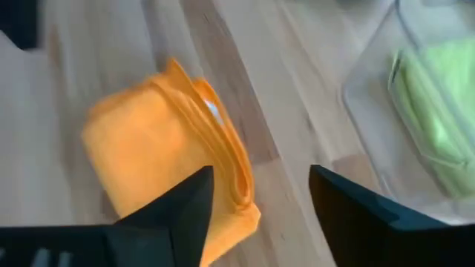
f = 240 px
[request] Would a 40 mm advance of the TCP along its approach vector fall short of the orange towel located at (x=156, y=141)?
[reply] Yes
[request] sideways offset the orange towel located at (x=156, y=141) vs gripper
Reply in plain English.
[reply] The arm's lateral step to align the jaws with the orange towel located at (x=156, y=141) is 82 mm to the left.
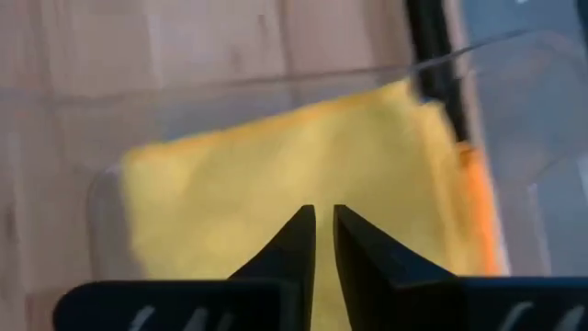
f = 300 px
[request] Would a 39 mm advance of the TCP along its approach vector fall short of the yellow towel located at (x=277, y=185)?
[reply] Yes
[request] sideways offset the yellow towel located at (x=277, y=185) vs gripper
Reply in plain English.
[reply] The arm's lateral step to align the jaws with the yellow towel located at (x=277, y=185) is 22 mm to the left.
